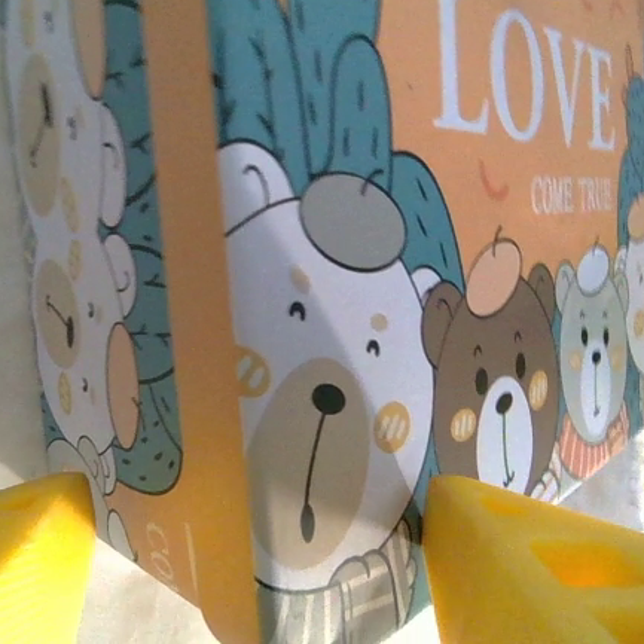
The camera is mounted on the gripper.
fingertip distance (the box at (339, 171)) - 54 millimetres
